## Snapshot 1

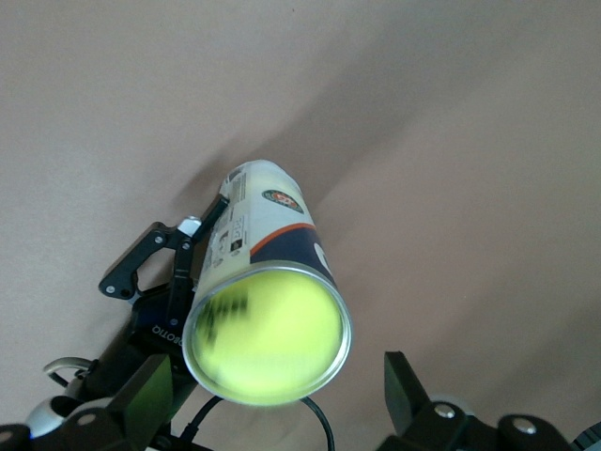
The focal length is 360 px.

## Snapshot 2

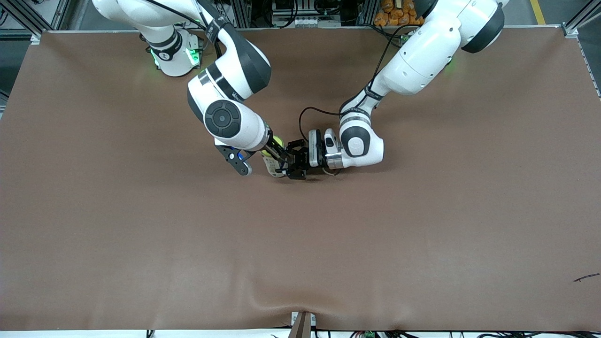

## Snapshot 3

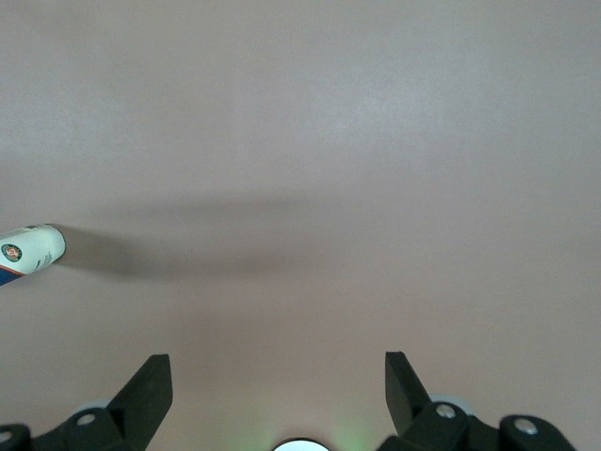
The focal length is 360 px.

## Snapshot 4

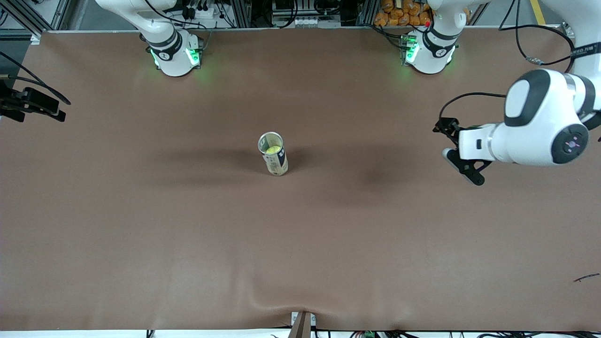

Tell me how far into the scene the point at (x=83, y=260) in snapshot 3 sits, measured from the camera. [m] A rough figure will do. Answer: 0.64
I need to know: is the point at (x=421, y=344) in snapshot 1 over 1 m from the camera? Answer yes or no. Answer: no
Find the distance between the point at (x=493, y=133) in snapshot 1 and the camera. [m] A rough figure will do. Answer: 0.35
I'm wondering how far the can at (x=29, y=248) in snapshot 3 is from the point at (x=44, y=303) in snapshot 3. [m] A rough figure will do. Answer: 0.16
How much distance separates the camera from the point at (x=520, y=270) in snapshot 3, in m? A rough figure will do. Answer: 0.61
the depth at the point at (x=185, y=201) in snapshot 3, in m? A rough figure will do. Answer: 0.61
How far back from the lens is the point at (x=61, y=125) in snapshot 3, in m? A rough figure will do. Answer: 0.59
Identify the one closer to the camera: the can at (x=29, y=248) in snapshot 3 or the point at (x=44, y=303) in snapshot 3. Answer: can at (x=29, y=248) in snapshot 3
